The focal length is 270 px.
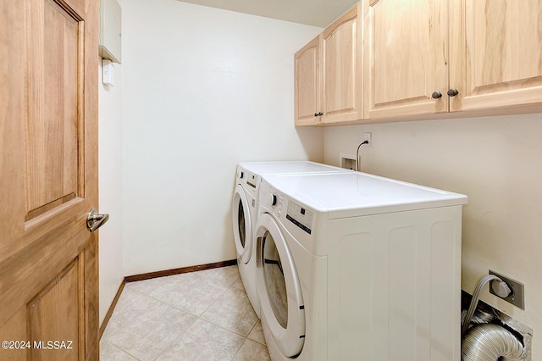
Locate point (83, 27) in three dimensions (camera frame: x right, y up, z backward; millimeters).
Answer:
(-606, 494, -857)

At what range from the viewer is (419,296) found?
1.02 metres

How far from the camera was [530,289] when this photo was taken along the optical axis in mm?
1081

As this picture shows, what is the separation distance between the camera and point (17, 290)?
0.58 meters

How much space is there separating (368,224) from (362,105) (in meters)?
0.91

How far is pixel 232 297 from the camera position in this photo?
199 cm

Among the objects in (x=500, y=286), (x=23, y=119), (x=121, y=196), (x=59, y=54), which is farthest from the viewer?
(x=121, y=196)

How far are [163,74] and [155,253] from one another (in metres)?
1.51

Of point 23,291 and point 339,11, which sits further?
point 339,11

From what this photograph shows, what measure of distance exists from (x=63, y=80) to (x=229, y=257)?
2039 millimetres

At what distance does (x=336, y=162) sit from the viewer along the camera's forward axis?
8.39 ft

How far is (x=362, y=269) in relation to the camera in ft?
3.06

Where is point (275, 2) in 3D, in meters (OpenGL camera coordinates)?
(0.04, 1.46, -2.17)

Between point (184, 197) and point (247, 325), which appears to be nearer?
point (247, 325)

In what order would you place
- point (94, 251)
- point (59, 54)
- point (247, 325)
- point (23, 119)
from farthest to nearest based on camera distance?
point (247, 325) > point (94, 251) > point (59, 54) > point (23, 119)

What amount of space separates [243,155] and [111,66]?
1198 mm

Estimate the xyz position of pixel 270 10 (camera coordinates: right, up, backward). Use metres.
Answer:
(0.00, 1.48, -2.31)

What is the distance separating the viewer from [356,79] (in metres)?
1.63

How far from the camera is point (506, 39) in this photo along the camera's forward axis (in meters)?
0.87

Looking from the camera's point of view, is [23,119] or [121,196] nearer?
[23,119]

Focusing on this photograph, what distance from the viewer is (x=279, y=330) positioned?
3.87ft

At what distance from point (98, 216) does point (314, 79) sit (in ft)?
6.02

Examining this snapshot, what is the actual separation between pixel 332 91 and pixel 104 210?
1.75m
